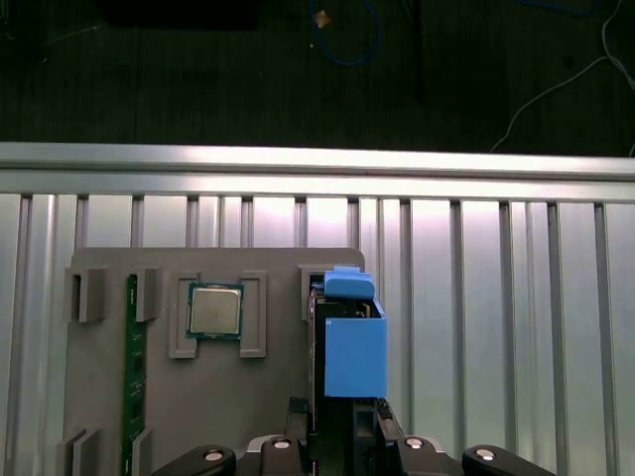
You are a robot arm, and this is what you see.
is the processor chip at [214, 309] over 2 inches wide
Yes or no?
No

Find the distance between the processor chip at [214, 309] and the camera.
About 10.3 inches.

